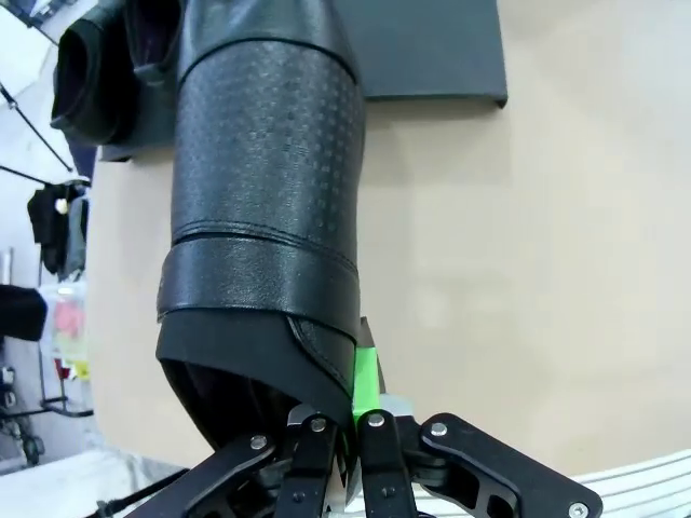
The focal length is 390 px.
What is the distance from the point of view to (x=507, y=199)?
35.3cm

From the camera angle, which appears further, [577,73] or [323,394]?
[577,73]

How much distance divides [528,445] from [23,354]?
243.9cm

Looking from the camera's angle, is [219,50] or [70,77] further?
[70,77]

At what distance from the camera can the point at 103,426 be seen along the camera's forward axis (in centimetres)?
43.7

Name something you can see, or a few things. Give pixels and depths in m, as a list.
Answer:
- stand (432, 49): 0.310 m
- shoe (271, 183): 0.113 m

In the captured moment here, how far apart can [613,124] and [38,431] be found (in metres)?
2.70

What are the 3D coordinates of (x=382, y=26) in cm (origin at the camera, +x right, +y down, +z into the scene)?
(3.4, -22.1, 31.5)

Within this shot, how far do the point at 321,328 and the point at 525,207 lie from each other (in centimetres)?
30.6

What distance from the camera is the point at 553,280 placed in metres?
0.34

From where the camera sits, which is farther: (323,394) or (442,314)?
(442,314)

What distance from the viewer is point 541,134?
35.0 centimetres

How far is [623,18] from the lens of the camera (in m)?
0.33

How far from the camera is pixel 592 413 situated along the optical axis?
312 mm

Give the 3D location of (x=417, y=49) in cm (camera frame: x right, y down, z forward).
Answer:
(6.4, -19.5, 31.2)

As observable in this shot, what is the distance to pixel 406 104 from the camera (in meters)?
0.38

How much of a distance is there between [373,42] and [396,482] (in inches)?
13.74

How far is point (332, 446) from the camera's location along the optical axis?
0.10 meters
